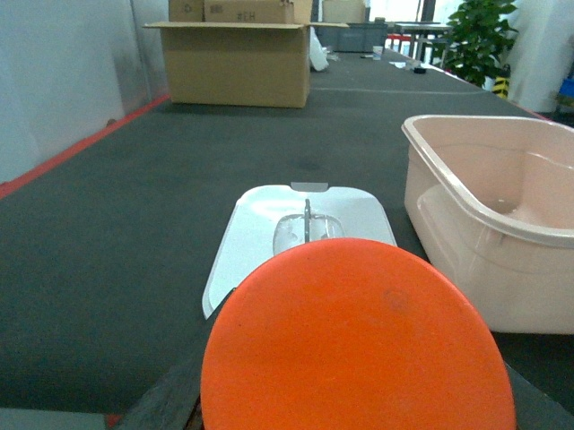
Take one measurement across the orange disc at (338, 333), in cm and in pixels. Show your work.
Actual size ~ 5.0 cm
Endpoints: (211, 333), (491, 333)
Apparent size = 491 - 211 = 280 px
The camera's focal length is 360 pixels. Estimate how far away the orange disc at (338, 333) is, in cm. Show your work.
Depth = focal length * actual size / apparent size = 360 * 5.0 / 280 = 6.4 cm
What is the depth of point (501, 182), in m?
0.564
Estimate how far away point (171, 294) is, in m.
0.422
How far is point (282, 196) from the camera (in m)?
0.614
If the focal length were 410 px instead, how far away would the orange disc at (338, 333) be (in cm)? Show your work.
Depth = focal length * actual size / apparent size = 410 * 5.0 / 280 = 7.3 cm
